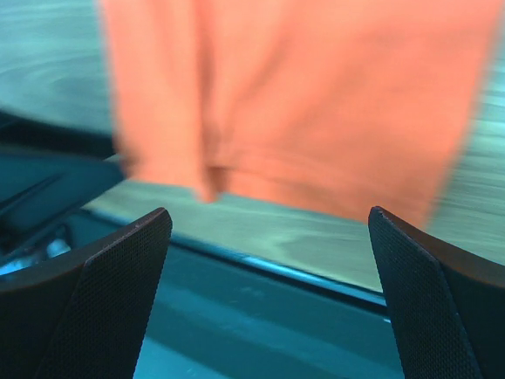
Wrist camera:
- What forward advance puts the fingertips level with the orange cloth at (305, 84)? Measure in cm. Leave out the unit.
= 6.9
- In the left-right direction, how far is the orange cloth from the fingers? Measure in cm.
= right by 1.9
